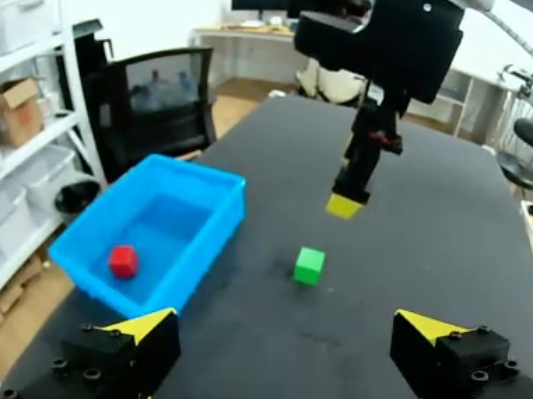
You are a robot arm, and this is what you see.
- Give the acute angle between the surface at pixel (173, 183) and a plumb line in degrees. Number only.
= 0
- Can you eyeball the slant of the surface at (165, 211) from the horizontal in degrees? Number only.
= 2
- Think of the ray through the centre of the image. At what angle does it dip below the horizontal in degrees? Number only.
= 39
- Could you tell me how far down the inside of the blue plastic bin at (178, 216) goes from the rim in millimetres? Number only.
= 68
